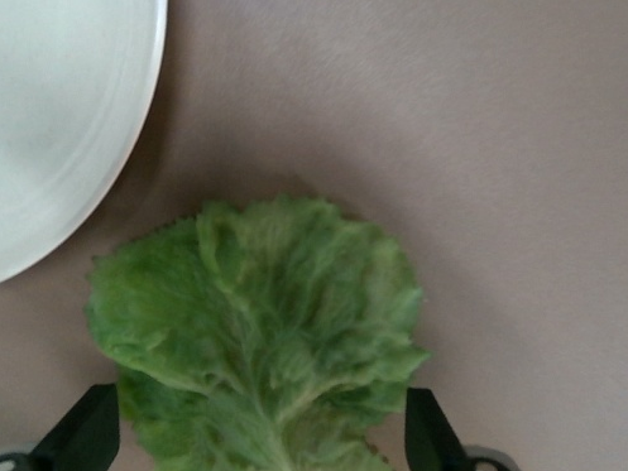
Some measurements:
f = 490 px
The left/right gap between the gripper fingers and the lettuce measures 0.5 centimetres left.
The depth of the lettuce is 17.2 centimetres.
In the end effector frame, the vertical misalignment between the approach axis and the lettuce is 2.2 centimetres up.
